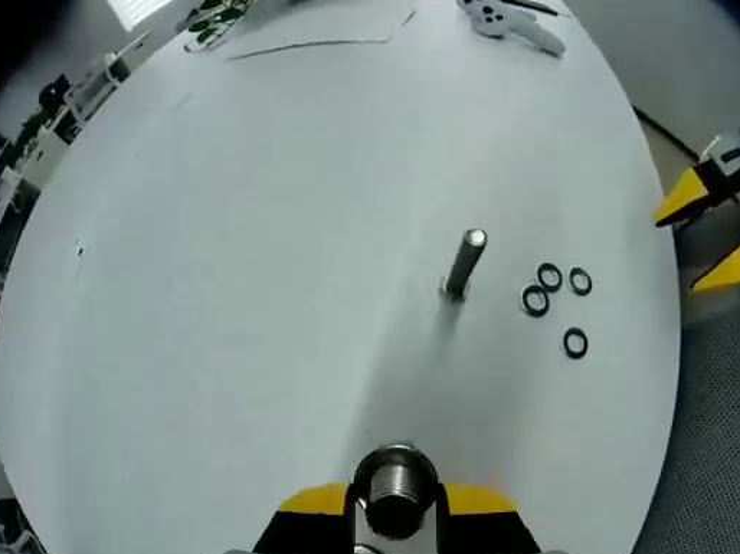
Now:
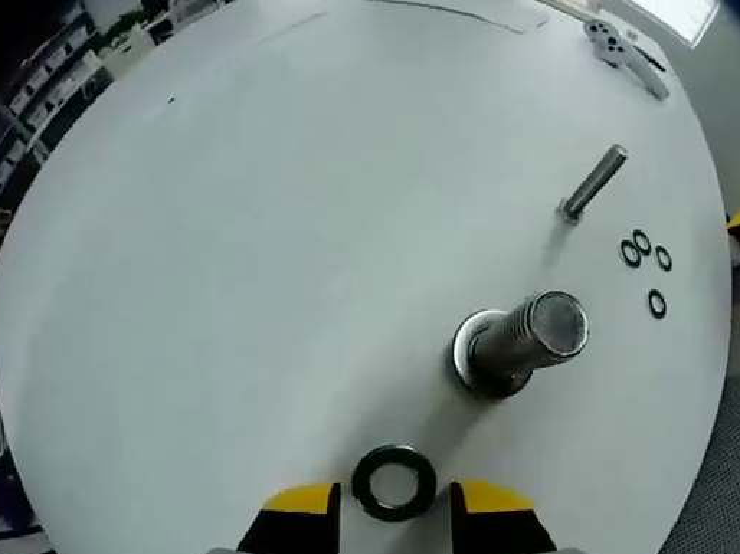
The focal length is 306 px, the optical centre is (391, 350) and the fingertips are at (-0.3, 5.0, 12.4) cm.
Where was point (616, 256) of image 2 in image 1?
[519, 312]
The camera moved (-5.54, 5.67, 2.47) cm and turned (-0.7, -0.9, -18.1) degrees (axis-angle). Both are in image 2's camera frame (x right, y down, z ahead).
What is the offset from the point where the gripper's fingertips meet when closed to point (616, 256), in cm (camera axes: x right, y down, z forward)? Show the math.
Match in image 1: (519, 312)
Lens distortion: too large to triangulate
Depth by eye ≈ 14.3 cm
Right of the camera ≈ 13.8 cm
Down from the camera ≈ -5.7 cm
From the fingertips = (right, down, depth) − fingertips = (13.8, -5.7, 14.3) − (-0.3, 5.0, 12.4) = (14.1, -10.7, 1.9) cm
Is that point where the fingertips would close? no
